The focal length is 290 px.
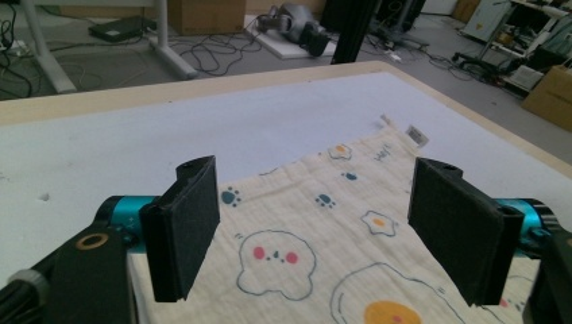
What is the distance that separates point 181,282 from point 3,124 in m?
0.28

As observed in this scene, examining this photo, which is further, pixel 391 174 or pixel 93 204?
pixel 391 174

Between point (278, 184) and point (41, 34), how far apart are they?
167.1 cm

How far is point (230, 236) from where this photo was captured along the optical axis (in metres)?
0.20

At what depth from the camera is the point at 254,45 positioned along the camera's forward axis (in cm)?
225.6

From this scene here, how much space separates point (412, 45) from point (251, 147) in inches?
140.78

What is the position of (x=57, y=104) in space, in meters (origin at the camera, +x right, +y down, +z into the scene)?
(-0.222, -0.056, 0.281)

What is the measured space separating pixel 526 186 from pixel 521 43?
4534mm

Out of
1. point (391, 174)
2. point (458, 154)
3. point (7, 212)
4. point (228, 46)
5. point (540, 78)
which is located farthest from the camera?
point (540, 78)

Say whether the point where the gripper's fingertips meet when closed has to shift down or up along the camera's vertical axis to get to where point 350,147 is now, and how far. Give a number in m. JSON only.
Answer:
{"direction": "up", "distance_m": 0.023}

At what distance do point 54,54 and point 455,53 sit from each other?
3.71m

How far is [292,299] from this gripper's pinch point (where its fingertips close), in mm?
102

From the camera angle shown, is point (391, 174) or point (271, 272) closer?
point (271, 272)

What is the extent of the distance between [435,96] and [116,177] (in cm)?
51.5

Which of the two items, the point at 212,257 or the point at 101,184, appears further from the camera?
the point at 101,184

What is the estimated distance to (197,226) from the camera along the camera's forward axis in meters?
0.08

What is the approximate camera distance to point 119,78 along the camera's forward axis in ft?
4.89

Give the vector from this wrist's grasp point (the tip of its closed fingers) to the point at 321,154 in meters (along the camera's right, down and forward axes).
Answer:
(0.026, -0.015, 0.185)

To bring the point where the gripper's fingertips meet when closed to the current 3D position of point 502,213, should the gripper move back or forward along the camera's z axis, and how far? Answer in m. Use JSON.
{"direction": "back", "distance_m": 0.048}

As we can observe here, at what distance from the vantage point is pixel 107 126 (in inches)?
10.32

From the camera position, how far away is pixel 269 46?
2228mm

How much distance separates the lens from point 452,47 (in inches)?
144.06

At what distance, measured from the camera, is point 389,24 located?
3.44 metres

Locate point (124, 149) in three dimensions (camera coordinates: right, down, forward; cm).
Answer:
(-13.6, -1.1, 24.5)

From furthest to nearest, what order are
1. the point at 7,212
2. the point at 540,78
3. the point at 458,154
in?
the point at 540,78 → the point at 458,154 → the point at 7,212

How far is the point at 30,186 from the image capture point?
19.9 cm

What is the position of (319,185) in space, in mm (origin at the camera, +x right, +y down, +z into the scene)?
(29, 21, 262)
